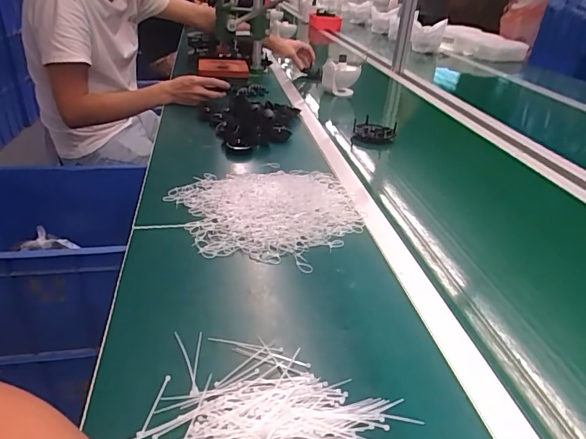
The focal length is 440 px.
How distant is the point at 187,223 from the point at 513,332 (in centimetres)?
45.4

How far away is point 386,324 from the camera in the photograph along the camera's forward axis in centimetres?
48.6

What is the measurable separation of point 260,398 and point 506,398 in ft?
0.912

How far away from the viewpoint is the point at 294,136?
98.6cm

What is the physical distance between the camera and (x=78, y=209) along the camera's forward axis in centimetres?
120.1

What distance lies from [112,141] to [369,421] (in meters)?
1.173

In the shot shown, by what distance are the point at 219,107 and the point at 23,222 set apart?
60.9 centimetres

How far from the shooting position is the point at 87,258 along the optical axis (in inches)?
34.41

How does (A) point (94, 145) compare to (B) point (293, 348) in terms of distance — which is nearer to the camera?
(B) point (293, 348)

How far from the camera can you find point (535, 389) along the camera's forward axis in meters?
0.432

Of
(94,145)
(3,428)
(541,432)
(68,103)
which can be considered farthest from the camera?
(94,145)

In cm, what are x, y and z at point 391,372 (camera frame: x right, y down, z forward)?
(9.7, 15.1, 42.9)

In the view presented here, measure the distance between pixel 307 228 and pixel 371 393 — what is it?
0.921 feet

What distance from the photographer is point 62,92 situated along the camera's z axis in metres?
1.085

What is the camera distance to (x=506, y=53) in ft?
7.199

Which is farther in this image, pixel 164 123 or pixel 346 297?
pixel 164 123

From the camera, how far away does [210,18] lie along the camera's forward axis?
150.8 centimetres

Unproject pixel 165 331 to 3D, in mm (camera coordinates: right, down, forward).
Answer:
(-137, 120, 468)

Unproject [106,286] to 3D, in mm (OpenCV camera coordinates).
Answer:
(-389, 139, 909)

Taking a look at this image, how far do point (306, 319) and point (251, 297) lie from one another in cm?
7.6

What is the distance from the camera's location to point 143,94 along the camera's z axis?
1.090m

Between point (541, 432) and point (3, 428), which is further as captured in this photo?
point (541, 432)

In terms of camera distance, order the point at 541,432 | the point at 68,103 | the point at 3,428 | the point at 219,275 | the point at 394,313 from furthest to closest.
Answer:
the point at 68,103, the point at 219,275, the point at 394,313, the point at 541,432, the point at 3,428
